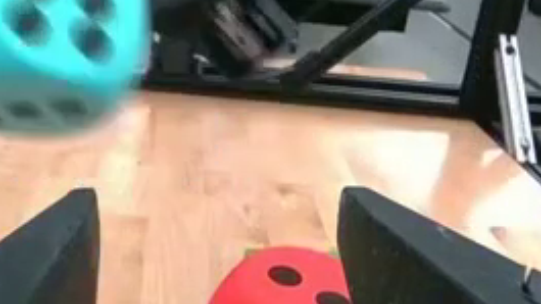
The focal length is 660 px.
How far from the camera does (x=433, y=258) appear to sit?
0.083 metres

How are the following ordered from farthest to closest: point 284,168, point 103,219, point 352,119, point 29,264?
point 352,119, point 284,168, point 103,219, point 29,264

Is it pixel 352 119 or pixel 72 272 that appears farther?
pixel 352 119

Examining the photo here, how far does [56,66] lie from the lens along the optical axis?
0.218m

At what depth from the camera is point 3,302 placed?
0.213 feet

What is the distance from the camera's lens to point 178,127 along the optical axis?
2.251 ft

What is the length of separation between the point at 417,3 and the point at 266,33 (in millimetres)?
428

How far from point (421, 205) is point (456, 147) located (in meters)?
0.155

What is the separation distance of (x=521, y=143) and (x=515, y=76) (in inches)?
3.07

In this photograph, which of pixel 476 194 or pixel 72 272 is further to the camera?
pixel 476 194

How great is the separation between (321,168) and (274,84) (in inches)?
7.26

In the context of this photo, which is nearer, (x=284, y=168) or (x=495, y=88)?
(x=284, y=168)

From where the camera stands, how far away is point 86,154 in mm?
596

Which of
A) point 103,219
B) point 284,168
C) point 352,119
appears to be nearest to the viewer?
point 103,219

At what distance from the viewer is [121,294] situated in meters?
0.428

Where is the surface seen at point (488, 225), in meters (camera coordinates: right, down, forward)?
(0.177, 0.059, 0.595)

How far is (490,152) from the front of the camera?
29.31 inches

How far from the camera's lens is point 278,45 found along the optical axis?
384 millimetres

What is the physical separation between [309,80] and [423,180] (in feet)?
0.699

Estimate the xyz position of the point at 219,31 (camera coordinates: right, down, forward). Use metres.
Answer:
(-0.030, -0.070, 0.382)

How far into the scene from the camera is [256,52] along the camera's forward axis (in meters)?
0.389

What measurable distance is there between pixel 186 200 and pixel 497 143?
0.385m

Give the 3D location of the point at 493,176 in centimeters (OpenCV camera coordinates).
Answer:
(21.0, 2.2, 68.9)
